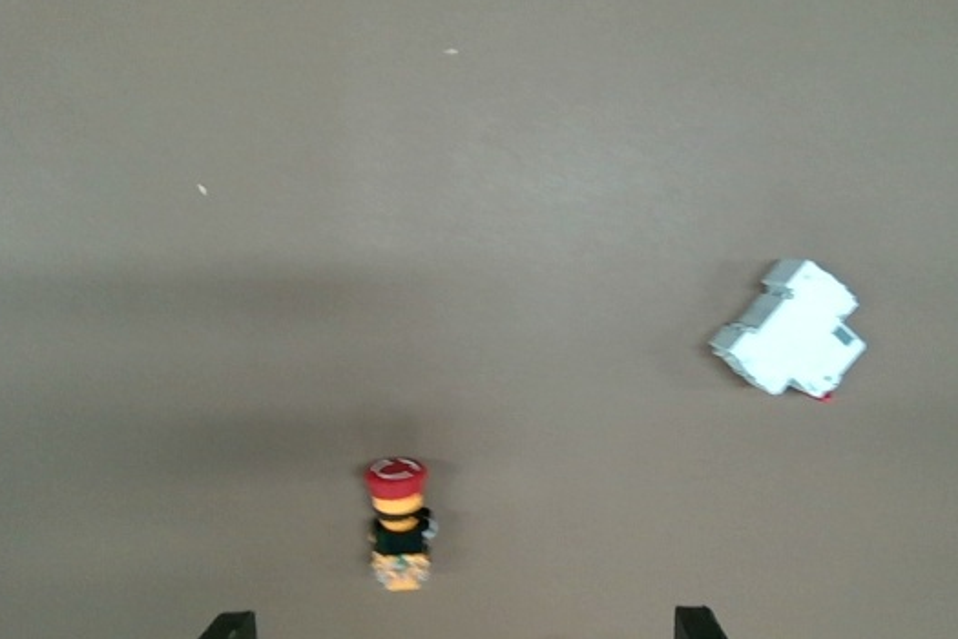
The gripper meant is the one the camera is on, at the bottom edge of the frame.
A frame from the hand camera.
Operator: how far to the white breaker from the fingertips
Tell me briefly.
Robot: About 13.0 inches.
